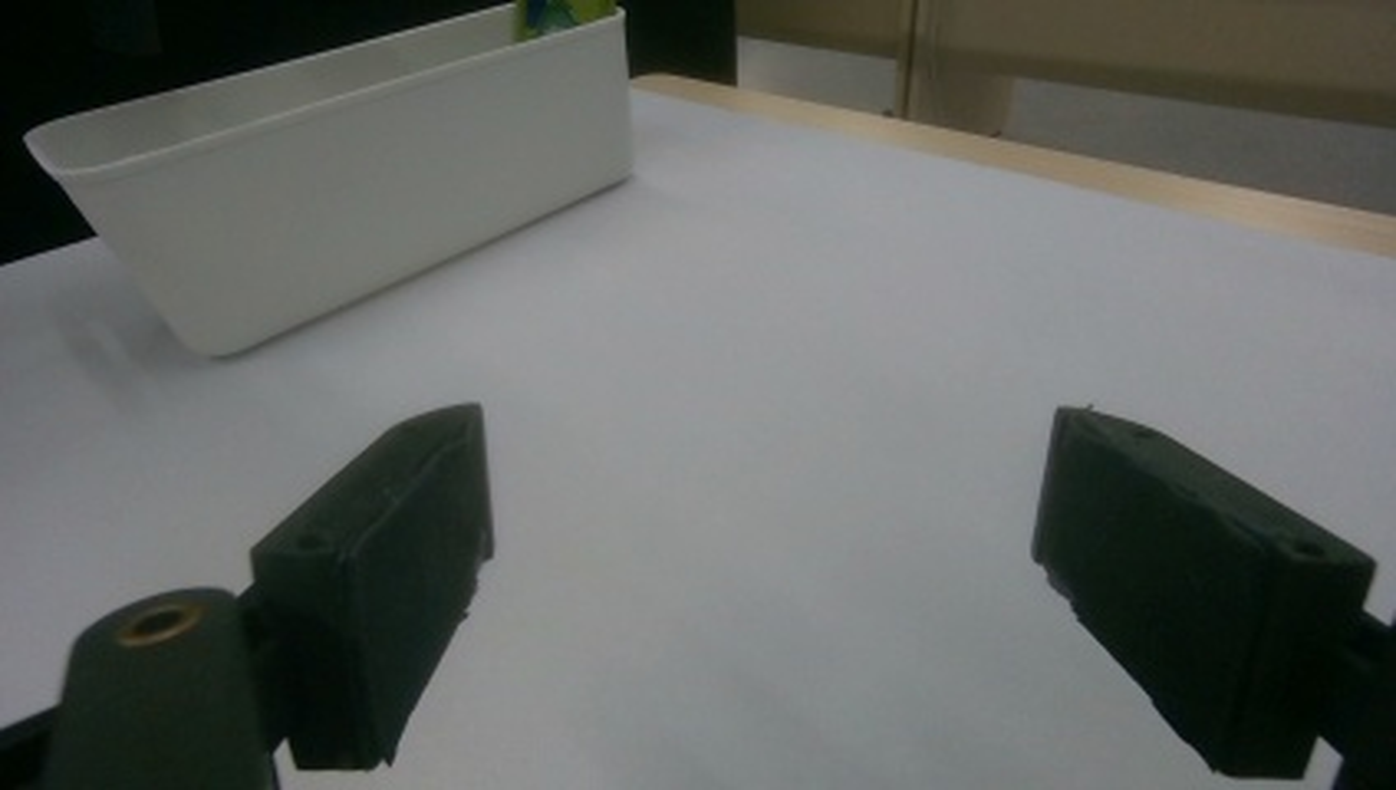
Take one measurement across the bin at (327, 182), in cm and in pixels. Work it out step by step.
Physical span ≈ 25.7 cm
Edge pixels: (106, 246), (626, 112)
Apparent span = √((626 − 106)² + (246 − 112)²) = 537 px
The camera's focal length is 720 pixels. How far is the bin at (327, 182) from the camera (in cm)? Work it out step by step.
Distance = focal length × physical span / apparent span = 720 × 25.7 / 537 = 34.5 cm
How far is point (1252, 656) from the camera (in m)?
0.067
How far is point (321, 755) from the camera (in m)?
0.066
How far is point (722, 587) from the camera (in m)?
0.212
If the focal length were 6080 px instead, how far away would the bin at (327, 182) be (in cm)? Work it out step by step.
Distance = focal length × physical span / apparent span = 6080 × 25.7 / 537 = 291.0 cm
